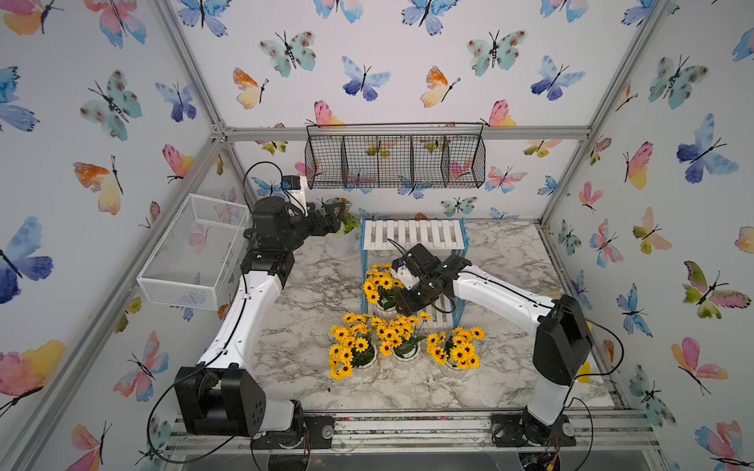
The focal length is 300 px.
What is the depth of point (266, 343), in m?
0.906
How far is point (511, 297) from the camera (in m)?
0.527
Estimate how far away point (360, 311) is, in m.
0.833
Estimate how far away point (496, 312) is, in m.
0.556
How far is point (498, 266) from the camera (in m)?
1.089
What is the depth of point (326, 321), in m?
0.953
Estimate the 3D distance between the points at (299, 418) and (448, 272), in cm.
47.1
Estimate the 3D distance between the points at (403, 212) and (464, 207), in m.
0.253
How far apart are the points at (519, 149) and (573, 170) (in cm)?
21.1
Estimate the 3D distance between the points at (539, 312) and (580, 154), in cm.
77.2
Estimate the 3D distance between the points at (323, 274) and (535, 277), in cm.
76.5
